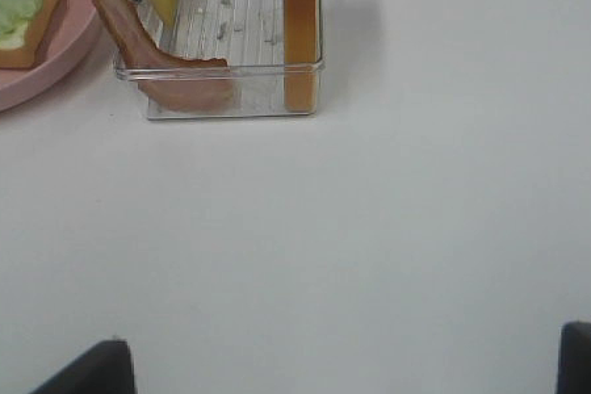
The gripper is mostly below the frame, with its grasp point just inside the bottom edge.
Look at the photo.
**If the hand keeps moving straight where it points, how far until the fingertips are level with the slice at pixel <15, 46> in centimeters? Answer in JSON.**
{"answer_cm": 37.3}

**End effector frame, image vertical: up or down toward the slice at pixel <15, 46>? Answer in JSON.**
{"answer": "up"}

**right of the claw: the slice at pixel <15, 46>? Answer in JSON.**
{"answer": false}

